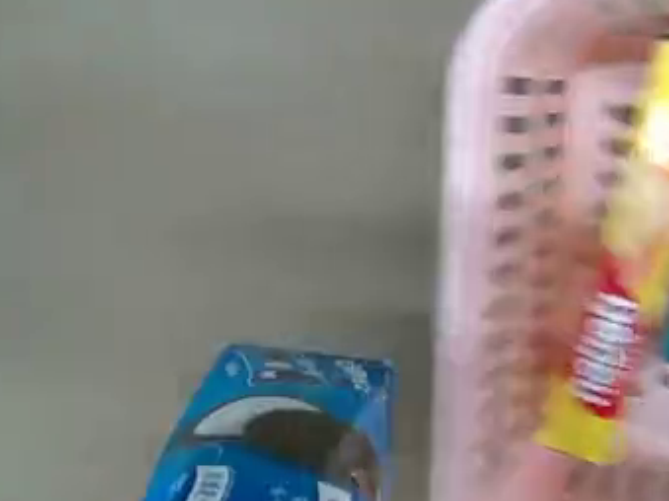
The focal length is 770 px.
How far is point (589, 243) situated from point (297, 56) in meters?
0.22

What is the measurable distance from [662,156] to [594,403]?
11.7 cm

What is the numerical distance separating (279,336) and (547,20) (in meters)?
0.30

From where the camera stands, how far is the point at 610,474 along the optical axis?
16.70 inches

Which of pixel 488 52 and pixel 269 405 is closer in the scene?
pixel 269 405

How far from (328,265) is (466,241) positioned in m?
0.21

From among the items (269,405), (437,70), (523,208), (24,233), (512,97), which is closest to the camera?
(269,405)

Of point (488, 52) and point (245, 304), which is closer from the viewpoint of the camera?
point (488, 52)

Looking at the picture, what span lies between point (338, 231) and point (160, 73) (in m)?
0.17

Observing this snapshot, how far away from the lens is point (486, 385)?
35.2 cm

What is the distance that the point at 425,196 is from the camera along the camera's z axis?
1.576ft

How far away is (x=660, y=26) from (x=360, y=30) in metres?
0.18

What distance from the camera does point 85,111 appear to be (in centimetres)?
58.3

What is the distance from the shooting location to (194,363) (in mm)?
581

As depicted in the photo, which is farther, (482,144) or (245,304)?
(245,304)

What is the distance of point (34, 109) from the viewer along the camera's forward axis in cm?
60.4

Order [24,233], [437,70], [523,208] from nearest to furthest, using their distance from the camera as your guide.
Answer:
[523,208], [437,70], [24,233]

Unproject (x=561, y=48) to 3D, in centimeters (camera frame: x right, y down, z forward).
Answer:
(10.8, -9.6, 37.5)

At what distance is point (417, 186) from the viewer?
481 millimetres

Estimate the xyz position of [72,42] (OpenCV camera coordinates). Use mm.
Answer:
(-196, -155, 576)

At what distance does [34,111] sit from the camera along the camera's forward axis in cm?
60.3

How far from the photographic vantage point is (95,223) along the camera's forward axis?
59.8 cm

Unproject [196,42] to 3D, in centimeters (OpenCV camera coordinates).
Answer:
(-9.5, -14.2, 53.1)
